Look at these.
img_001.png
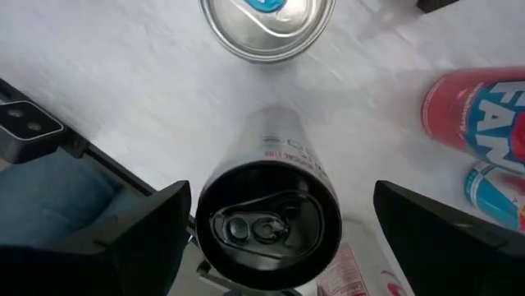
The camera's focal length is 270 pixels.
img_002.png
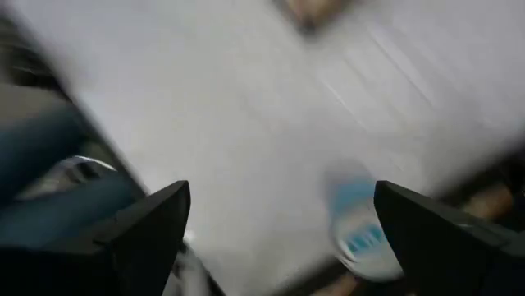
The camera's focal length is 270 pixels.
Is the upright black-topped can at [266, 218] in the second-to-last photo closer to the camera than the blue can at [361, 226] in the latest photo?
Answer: yes
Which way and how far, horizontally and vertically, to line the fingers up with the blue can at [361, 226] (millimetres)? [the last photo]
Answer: right 55 mm; down 51 mm
